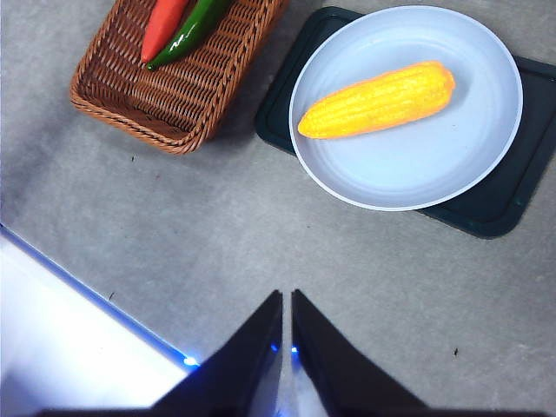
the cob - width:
4 cm
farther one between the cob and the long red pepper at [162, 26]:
the long red pepper
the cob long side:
14 cm
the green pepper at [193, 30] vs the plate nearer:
the plate
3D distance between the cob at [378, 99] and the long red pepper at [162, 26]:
26 cm
